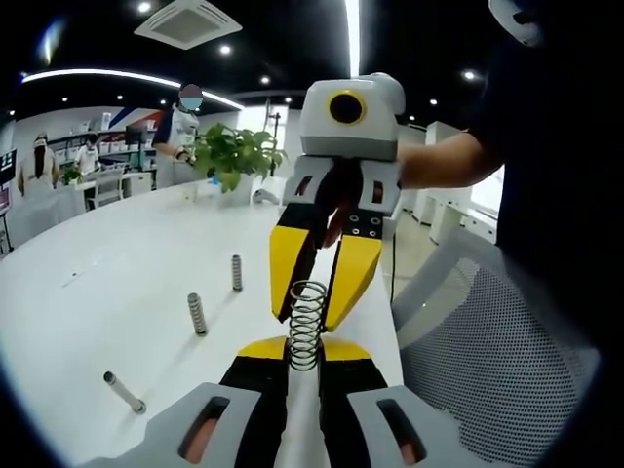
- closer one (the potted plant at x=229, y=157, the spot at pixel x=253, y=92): The potted plant at x=229, y=157
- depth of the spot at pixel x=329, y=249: 0.479 m
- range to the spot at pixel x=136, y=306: 0.208 m
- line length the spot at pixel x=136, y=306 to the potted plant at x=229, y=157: 0.632 m
